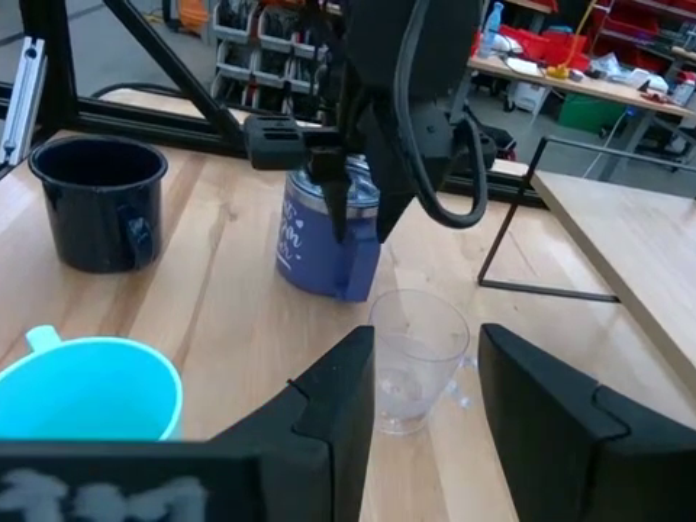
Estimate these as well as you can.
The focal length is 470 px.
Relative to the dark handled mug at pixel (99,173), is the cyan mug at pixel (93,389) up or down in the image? Down.
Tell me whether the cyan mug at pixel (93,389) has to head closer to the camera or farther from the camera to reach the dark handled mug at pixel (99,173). Farther.
